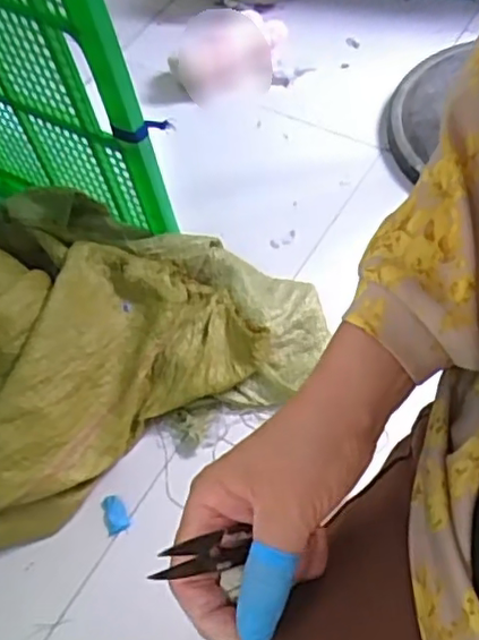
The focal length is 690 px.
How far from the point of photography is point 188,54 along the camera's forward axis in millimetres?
1366

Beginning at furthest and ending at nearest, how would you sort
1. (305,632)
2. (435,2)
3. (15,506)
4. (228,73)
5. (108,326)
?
1. (435,2)
2. (228,73)
3. (108,326)
4. (15,506)
5. (305,632)

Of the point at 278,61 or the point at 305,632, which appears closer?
the point at 305,632

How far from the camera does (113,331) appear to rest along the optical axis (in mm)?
986

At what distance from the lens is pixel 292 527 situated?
0.297 m

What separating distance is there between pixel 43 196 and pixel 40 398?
0.345 meters

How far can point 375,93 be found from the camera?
140.7 cm

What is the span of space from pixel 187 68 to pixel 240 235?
42.5cm

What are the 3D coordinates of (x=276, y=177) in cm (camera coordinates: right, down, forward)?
(7.0, -25.7, 124.7)

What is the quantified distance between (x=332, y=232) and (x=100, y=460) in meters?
0.530

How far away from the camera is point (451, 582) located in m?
0.318

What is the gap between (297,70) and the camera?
1376 mm

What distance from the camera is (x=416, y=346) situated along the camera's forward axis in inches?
13.42

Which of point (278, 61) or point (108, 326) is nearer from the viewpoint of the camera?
point (108, 326)

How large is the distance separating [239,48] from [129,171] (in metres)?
0.501

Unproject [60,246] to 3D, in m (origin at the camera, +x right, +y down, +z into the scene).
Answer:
(-0.260, -0.108, 1.047)

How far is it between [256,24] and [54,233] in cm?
61.9

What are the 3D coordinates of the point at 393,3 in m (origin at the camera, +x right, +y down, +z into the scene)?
(0.341, -0.694, 1.504)

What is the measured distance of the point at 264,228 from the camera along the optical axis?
1166mm

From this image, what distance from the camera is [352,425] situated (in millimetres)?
321

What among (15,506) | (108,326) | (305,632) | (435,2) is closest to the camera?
(305,632)

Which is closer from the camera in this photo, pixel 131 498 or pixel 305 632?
pixel 305 632

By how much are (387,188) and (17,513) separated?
0.790 metres
